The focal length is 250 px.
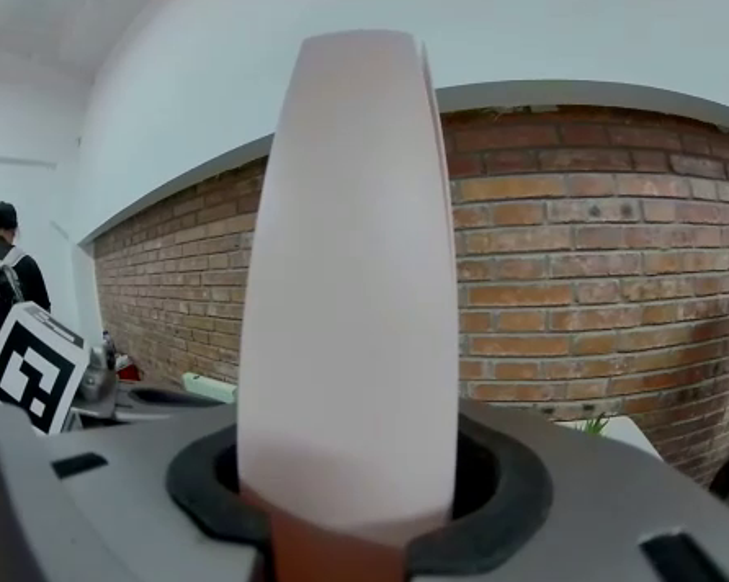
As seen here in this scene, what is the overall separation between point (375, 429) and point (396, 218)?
5.6 cm

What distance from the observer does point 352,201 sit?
69 millimetres

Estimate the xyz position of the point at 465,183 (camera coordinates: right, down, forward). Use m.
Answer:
(0.220, -0.231, 0.486)

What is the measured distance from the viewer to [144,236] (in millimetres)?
970

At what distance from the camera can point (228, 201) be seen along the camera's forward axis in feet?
2.381

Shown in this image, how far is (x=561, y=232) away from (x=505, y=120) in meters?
0.273

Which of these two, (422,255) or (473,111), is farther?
(473,111)

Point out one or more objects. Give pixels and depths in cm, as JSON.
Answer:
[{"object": "folder", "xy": [355, 272], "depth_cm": 6.5}]

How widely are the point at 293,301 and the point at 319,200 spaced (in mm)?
31

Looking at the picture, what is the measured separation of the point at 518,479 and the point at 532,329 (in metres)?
0.549

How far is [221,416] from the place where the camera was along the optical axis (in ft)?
0.252

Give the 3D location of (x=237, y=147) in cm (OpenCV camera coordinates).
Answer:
(-31.9, -35.5, 51.9)

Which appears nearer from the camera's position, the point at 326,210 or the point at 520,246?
the point at 326,210

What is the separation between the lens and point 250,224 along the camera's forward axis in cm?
70.2

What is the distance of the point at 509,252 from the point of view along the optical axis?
478mm

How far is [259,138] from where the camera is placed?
0.490 m

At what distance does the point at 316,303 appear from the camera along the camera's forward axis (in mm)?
65

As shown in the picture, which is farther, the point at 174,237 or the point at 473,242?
the point at 174,237
